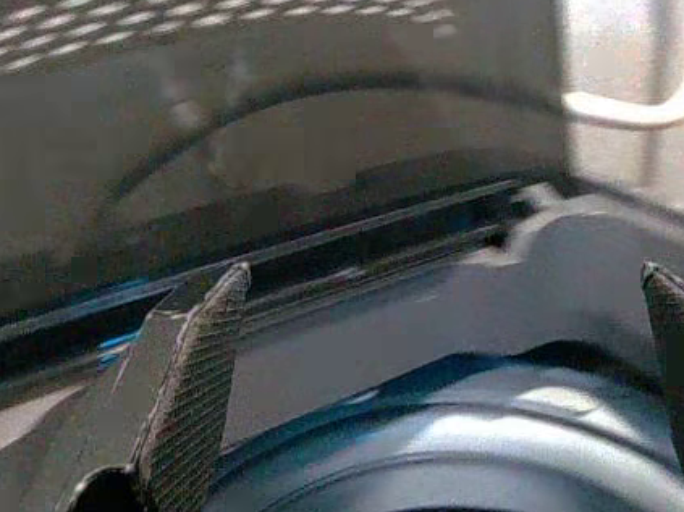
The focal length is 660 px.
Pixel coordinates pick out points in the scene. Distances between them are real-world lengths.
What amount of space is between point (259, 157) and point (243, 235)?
4.1 centimetres

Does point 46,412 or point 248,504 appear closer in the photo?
point 46,412

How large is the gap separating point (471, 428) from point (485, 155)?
0.582 ft

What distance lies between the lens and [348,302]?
1.140ft

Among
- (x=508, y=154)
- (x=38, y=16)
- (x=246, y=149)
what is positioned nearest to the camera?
(x=38, y=16)

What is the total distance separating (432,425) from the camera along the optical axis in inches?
17.11

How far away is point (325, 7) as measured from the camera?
0.317m

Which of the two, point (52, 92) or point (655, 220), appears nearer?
point (52, 92)

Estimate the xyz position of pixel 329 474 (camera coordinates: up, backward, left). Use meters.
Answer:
(-0.137, -0.428, 0.008)

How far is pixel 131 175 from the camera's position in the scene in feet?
0.988

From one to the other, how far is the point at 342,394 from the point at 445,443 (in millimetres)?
97

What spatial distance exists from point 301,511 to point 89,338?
0.198 metres

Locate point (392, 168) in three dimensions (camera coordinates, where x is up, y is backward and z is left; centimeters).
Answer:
(4.9, -36.6, -2.8)

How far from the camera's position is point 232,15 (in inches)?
11.74

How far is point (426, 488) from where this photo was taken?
1.476 feet

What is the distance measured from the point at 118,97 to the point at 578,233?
0.833ft

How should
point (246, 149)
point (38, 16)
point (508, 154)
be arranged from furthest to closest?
point (508, 154) → point (246, 149) → point (38, 16)

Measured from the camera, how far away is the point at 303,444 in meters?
0.414

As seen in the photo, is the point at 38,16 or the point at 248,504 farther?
the point at 248,504

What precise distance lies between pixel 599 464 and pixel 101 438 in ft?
1.312

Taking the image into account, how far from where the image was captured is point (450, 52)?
35.9cm

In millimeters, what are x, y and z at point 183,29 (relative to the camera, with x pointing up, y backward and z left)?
(102, -291, 71)

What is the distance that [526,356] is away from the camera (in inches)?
16.99
